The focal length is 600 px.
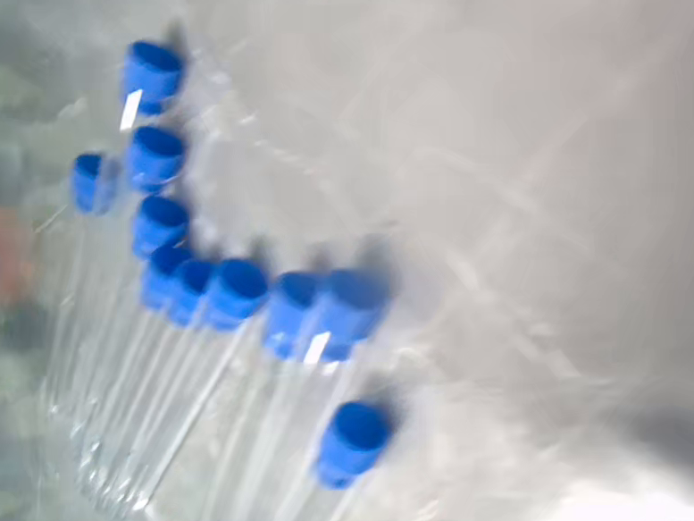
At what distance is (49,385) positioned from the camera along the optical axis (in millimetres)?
396

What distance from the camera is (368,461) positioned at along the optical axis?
0.506 ft

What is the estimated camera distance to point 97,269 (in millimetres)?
319

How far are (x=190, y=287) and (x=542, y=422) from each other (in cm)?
13.4

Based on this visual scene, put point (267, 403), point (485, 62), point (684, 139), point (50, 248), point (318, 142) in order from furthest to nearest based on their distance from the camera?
point (50, 248)
point (267, 403)
point (318, 142)
point (485, 62)
point (684, 139)

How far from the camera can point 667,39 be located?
0.305ft

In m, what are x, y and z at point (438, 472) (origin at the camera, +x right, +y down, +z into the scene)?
(0.023, 0.049, 0.146)

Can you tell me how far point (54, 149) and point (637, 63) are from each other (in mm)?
310

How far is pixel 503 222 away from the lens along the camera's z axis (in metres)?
0.125

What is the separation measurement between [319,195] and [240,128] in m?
0.045

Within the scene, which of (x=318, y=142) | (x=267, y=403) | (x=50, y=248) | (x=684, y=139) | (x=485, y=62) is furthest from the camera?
(x=50, y=248)

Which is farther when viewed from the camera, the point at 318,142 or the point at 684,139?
the point at 318,142

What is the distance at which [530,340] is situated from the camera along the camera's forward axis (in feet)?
0.395

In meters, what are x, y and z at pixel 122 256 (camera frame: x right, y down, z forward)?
(-0.088, 0.000, 0.295)

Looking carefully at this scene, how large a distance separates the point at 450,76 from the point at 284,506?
0.140 metres

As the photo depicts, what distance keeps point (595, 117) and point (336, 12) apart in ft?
0.274

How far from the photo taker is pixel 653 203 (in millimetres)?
96

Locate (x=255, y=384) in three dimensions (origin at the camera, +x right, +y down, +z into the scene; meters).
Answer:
(-0.027, 0.039, 0.214)

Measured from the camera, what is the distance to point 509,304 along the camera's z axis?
124mm

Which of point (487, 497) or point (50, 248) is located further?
point (50, 248)

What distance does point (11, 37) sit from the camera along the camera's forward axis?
1.269 feet

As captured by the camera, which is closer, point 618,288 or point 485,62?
point 618,288

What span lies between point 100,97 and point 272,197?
0.133m
